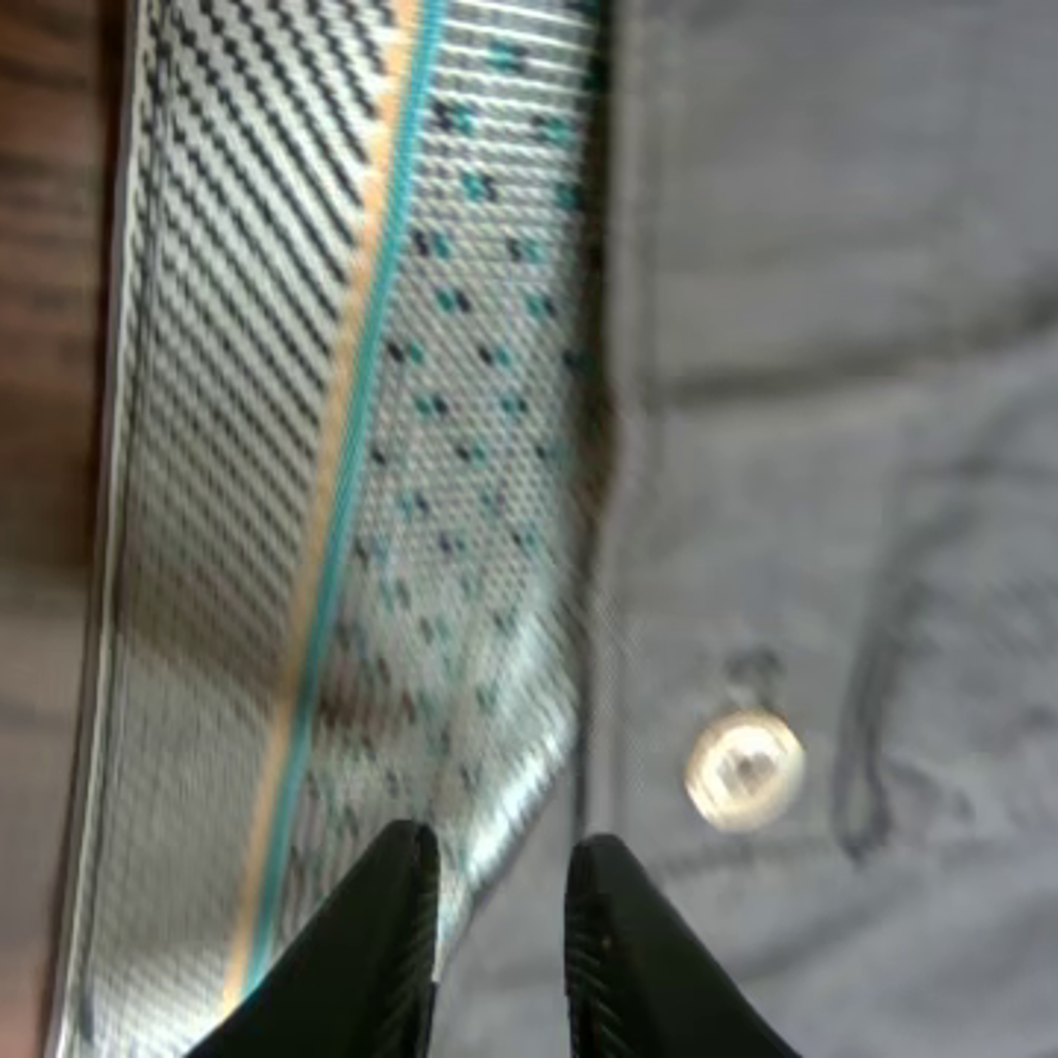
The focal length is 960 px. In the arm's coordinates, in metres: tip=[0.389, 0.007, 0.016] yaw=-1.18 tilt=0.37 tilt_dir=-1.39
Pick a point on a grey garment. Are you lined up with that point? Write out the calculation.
Grey garment: pixel (1030, 233)
Going straight down, the gripper lands at: (425, 703)
Gap right in the image ≈ 0.082 m
Gap up in the image ≈ 0.050 m
Image right, in the arm's axes = (cos(yaw), sin(yaw)) = (cos(-1.18), sin(-1.18)) = (0.381, -0.925)
Image up, in the arm's axes = (-sin(yaw), cos(yaw)) = (0.925, 0.381)
Move = gap right * image right + gap up * image up = 0.082 * (0.381, -0.925) + 0.050 * (0.925, 0.381) = (0.077, -0.057) m
New position = tip + move = (0.389, 0.007) + (0.077, -0.057) = (0.466, -0.050) m
Distance to move = sqrt(0.077^2 + (-0.057)^2) = 0.096 m
Lined up (within 0.02 m)? 0.096 >= 0.02, so no
